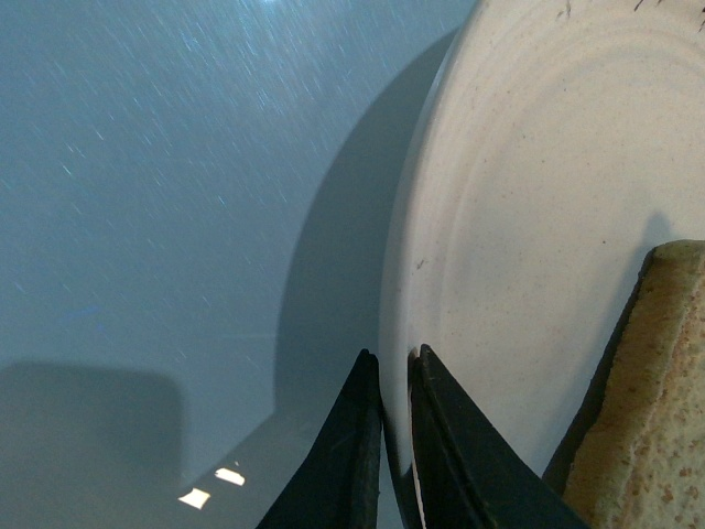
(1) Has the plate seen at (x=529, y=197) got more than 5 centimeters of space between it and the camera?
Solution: yes
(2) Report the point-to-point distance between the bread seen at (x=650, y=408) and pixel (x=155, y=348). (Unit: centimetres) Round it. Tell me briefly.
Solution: 12 centimeters
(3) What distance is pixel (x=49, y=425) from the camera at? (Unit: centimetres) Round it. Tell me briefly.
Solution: Approximately 9 centimeters.
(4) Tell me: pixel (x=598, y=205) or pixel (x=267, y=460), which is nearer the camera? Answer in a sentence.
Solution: It looks like pixel (x=267, y=460) is nearer.
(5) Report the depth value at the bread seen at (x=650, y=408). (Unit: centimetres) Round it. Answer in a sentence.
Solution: I'd say 11 centimeters.
